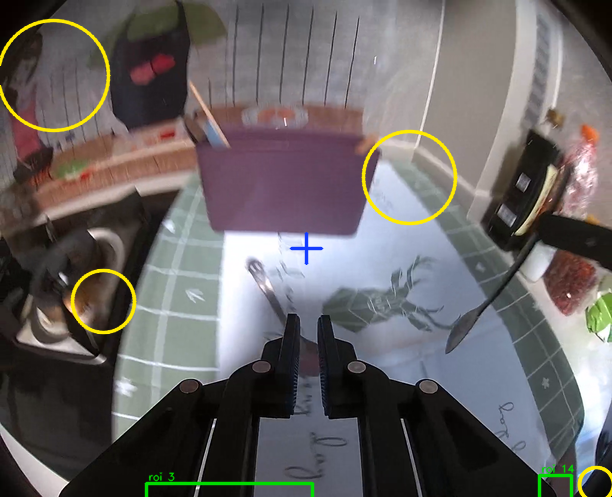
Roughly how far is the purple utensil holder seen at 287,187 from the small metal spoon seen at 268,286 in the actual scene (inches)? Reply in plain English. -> A straight line from the purple utensil holder seen at 287,187 to the small metal spoon seen at 268,286 would be 3.9 inches long.
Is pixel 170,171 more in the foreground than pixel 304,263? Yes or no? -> No
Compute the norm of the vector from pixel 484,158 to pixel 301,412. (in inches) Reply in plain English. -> Pixel 484,158 and pixel 301,412 are 16.9 inches apart.
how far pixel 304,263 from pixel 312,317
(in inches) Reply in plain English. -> The distance of pixel 304,263 from pixel 312,317 is about 2.5 inches.
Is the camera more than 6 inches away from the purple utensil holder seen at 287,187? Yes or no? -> Yes
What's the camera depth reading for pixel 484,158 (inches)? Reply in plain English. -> Pixel 484,158 lies at roughly 11.1 inches from the camera.
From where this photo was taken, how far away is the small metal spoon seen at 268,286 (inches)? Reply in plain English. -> The camera is separated from the small metal spoon seen at 268,286 by 8.6 inches.
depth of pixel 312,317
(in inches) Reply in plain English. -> Looking through the camera, pixel 312,317 is about 7.9 inches away.
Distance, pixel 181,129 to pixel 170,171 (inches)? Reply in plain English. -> The vector from pixel 181,129 to pixel 170,171 has a length of 3.3 inches.
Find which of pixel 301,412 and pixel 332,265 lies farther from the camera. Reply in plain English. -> In this photo, of pixel 301,412 and pixel 332,265, the more distant one is pixel 332,265.
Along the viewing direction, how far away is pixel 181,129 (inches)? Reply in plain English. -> The range from the camera to pixel 181,129 is 13.1 inches.
